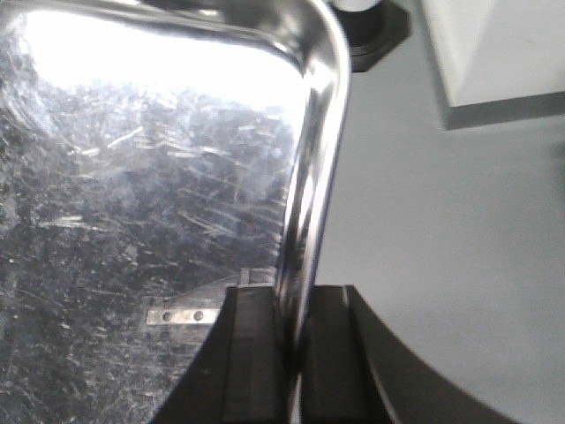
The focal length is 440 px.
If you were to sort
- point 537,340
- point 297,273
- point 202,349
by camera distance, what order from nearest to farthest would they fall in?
point 202,349, point 297,273, point 537,340

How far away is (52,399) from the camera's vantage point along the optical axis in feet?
0.508

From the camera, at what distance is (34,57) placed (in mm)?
161

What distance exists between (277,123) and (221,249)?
0.051 m

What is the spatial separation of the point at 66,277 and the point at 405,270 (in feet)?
3.112

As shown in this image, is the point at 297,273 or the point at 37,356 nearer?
the point at 297,273

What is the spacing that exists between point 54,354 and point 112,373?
2.2 centimetres

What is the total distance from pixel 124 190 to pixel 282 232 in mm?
58

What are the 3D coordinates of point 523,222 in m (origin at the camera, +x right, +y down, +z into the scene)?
(0.562, 0.059, 1.033)

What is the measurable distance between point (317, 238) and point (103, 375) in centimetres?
8.9

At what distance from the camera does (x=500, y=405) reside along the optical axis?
3.245ft

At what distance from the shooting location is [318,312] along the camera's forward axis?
0.099 m

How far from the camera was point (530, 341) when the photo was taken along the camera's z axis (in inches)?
39.09

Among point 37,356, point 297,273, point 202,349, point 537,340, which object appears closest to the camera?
point 202,349

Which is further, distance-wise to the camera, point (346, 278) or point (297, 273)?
point (346, 278)

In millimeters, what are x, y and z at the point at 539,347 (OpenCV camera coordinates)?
(577, 339, 994)

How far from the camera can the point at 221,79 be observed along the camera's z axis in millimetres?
163

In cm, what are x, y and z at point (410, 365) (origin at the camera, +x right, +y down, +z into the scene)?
(2.2, 2.9, 7.7)

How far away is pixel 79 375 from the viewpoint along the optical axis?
0.490 ft

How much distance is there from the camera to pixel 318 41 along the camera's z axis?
0.490ft

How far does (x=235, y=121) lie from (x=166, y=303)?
0.070m

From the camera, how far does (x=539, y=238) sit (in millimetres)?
1033

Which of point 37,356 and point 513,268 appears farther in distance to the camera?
point 513,268
